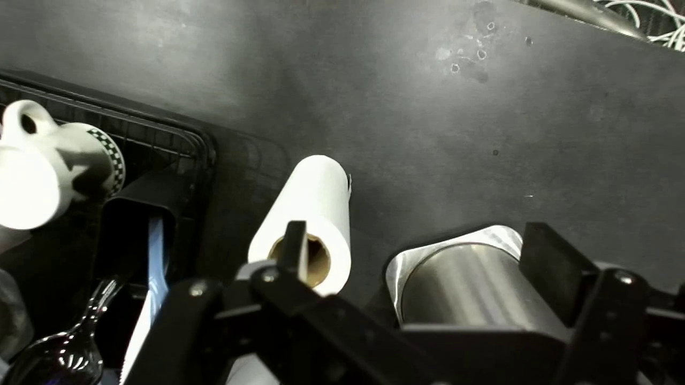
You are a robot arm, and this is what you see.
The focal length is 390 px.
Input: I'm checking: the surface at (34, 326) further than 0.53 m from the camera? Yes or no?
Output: no
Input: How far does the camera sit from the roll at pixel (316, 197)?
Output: 0.277 m
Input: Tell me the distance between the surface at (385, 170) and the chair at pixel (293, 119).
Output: can't see any chair
